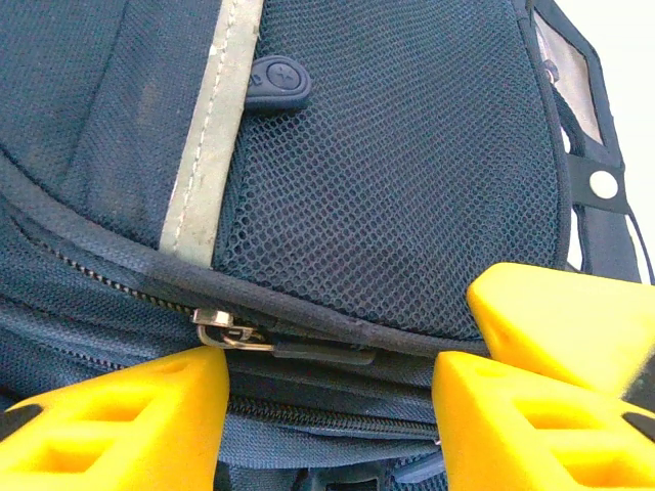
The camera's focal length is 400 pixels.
Operator: camera to pixel column 248, row 70 distance pls
(A) 9 cm
(B) 19 cm
Robot: A
Operator: What's the as-the-crow-flies distance from pixel column 575, row 336 to pixel column 267, row 300?
(A) 19 cm
(B) 32 cm
(C) 11 cm
(D) 6 cm
Robot: D
Operator: As seen in the photo, which lies farther from the camera: pixel column 455, row 321 or pixel column 68, row 77?
(A) pixel column 455, row 321
(B) pixel column 68, row 77
Robot: A
Operator: Is pixel column 168, row 134 less than 6 cm out from the lens?
(A) Yes
(B) No
Robot: B
Operator: i need the depth for pixel column 267, row 300
(A) 8 cm
(B) 5 cm
(C) 13 cm
(D) 3 cm
Robot: A
Operator: How far away from the viewer does pixel column 575, row 336 sit?
(A) 80 cm
(B) 37 cm
(C) 17 cm
(D) 8 cm
Robot: D
Operator: Estimate the camera's range to pixel column 290, row 136.
(A) 6 cm
(B) 2 cm
(C) 10 cm
(D) 3 cm
Robot: C
